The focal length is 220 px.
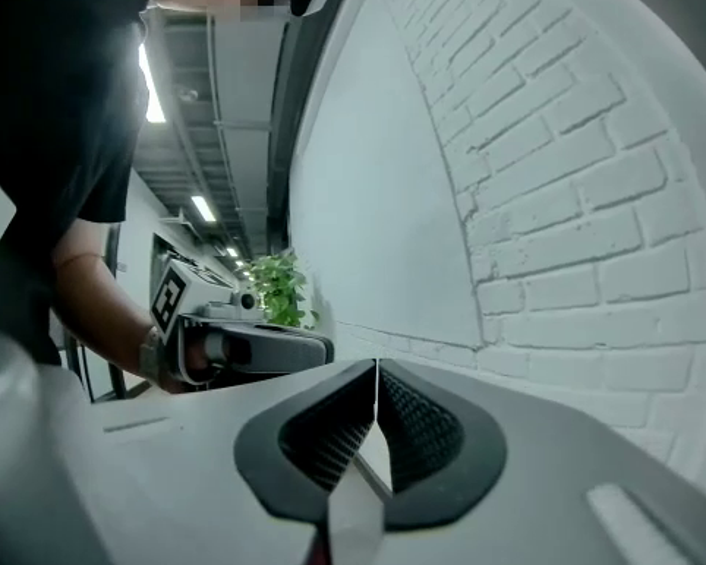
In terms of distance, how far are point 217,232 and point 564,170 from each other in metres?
7.320

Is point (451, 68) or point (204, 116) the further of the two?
point (204, 116)

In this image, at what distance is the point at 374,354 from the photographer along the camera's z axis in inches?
36.90

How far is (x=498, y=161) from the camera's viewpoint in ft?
1.011

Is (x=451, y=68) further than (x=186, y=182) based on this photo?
No

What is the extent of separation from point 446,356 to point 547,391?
0.256 meters

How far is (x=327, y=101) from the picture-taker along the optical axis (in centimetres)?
126.2

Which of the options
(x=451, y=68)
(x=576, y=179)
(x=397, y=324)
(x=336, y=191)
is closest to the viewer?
(x=576, y=179)

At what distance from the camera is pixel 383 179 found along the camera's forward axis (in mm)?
704

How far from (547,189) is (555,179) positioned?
21mm

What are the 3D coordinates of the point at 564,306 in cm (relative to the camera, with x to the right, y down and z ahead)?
(31.9, 4.7, 24.9)

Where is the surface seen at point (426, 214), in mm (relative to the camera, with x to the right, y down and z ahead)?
(186, -172, 519)

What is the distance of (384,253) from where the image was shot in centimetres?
75.2

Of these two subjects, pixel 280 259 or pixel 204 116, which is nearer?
pixel 280 259

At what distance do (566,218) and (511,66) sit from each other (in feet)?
0.983

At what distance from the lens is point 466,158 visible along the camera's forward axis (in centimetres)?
37.2

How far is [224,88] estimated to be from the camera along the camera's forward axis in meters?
1.538

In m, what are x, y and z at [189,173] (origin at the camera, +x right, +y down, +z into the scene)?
(-3.087, -1.899, 3.383)

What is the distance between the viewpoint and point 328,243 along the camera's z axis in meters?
1.431

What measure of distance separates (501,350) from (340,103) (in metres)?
1.395

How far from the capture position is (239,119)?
1.979m

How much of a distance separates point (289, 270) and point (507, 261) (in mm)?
1528

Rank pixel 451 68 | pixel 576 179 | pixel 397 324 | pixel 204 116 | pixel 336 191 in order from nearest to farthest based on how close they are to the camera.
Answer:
1. pixel 576 179
2. pixel 451 68
3. pixel 397 324
4. pixel 336 191
5. pixel 204 116
